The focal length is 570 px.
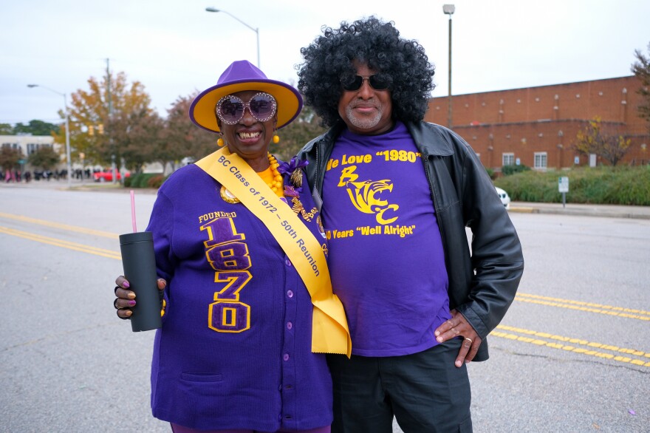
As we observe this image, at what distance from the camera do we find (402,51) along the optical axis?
2607 mm

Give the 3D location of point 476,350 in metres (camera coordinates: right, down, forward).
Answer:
(0.62, 0.55, 2.33)

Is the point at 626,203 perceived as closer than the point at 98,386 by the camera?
No

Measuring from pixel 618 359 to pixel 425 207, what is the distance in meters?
3.07

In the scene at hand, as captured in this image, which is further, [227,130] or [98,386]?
[98,386]

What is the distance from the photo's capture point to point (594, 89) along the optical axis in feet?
142

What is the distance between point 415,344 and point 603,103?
1828 inches

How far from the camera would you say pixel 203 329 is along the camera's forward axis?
2076 mm

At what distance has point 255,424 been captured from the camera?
210 centimetres

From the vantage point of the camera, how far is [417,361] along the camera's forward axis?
226cm

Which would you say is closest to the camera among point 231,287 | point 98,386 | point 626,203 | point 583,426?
point 231,287

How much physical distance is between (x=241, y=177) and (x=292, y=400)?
870 mm

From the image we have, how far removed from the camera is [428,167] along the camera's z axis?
2.39m

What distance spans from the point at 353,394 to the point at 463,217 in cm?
89

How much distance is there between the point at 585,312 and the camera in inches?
229

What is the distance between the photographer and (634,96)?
1609 inches

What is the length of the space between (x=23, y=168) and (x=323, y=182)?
272ft

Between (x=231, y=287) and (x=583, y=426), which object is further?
(x=583, y=426)

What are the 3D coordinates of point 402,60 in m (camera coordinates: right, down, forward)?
(0.35, -0.70, 2.55)

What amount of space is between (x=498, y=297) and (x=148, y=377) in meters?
3.13

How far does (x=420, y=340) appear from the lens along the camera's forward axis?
7.38 feet

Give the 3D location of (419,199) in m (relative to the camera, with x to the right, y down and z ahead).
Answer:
(0.39, -0.07, 2.35)

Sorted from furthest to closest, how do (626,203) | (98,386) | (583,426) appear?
(626,203) → (98,386) → (583,426)
